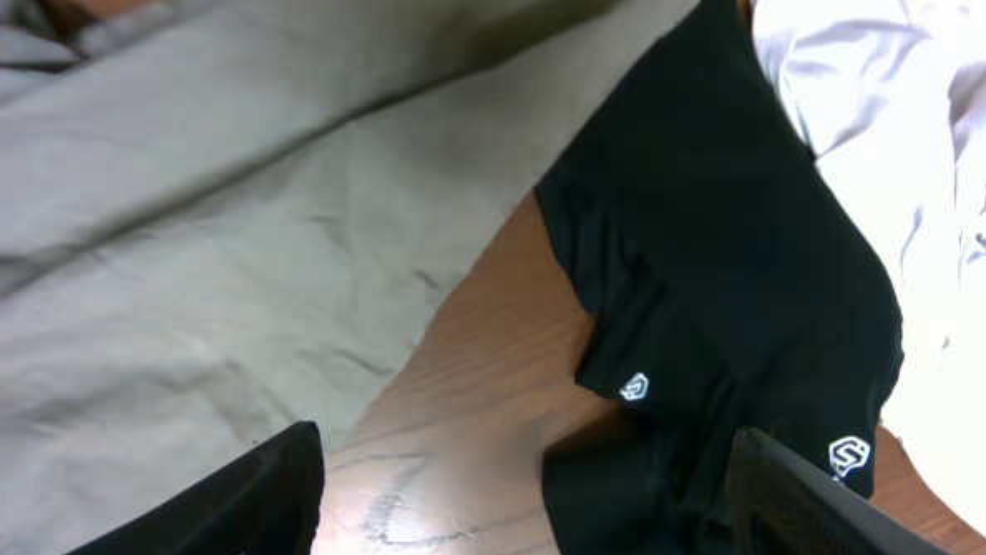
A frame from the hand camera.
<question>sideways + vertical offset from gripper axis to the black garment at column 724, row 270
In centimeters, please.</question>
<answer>Right 10.0 centimeters, then down 4.3 centimeters.</answer>
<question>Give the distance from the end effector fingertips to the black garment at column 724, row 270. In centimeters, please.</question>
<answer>Around 20.9 centimeters.</answer>
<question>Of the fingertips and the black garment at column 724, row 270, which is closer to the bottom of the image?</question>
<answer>The fingertips.</answer>
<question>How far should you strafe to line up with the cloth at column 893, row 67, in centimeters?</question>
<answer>Right 21.9 centimeters.</answer>
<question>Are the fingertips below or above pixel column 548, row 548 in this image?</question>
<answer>Above.</answer>
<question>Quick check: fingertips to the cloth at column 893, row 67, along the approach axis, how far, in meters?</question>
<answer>Around 0.271 meters.</answer>
